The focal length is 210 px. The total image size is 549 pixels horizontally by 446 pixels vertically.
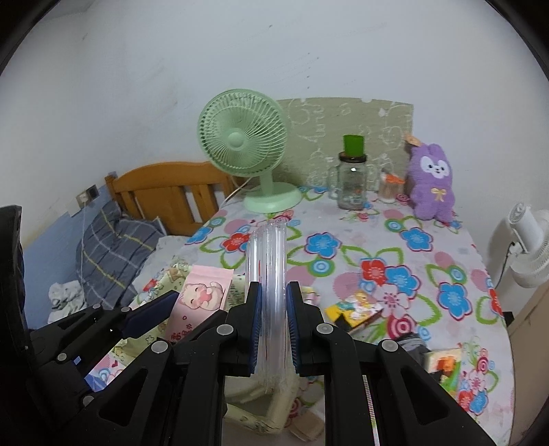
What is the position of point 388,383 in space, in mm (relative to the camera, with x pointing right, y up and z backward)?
(38, -49, -49)

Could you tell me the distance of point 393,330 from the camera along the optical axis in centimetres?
24.4

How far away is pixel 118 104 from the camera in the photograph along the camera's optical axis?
687mm

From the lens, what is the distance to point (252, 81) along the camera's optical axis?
521mm

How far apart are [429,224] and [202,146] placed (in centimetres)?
59.7

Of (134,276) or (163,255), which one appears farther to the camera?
(134,276)

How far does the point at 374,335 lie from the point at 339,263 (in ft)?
0.510

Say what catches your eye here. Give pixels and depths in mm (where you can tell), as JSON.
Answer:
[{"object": "purple plush toy", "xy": [433, 182], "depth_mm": 406}, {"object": "wipes pack", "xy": [202, 295], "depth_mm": 152}, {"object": "clear inflated air-cushion pack", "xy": [269, 274]}]

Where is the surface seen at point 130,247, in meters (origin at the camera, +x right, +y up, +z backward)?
(-0.645, -0.058, -0.800)

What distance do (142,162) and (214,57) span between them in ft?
2.031

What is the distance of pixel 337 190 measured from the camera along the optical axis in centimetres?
51.5

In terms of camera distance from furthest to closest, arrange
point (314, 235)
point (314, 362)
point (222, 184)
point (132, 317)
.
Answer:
point (222, 184)
point (314, 235)
point (132, 317)
point (314, 362)

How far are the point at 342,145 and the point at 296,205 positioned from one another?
0.757ft

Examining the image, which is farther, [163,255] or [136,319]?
[163,255]

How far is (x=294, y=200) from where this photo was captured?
0.581 metres

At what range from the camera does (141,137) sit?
0.768m

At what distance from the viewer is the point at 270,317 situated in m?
0.120

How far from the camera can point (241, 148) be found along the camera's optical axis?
426mm
